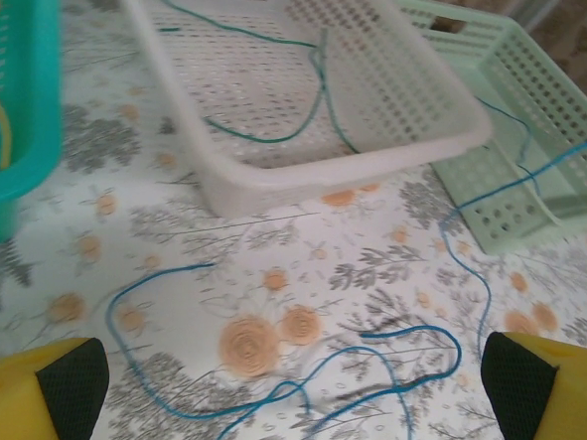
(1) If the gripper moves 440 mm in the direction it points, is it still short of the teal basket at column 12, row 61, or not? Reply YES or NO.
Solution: NO
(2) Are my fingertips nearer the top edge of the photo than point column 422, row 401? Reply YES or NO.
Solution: YES.
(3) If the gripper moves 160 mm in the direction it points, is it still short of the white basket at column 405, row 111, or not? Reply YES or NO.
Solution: YES
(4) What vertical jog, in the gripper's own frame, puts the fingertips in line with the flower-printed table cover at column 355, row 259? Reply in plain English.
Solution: In the end effector's frame, the vertical correction needed to align with the flower-printed table cover at column 355, row 259 is 110 mm down.
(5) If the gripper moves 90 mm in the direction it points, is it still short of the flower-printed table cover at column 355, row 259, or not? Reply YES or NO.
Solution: YES
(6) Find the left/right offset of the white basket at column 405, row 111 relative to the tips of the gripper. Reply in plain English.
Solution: For the fingers to line up with the white basket at column 405, row 111, the hand should shift 114 mm to the right.
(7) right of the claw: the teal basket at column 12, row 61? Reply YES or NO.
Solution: NO
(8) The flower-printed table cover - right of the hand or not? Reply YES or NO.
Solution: YES
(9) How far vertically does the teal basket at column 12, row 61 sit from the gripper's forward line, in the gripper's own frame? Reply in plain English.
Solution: In the gripper's frame, the teal basket at column 12, row 61 sits relative to its pointing line, up or down, at 46 mm up.
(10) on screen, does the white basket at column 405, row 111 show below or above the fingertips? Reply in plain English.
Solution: In the frame, the white basket at column 405, row 111 is above the fingertips.
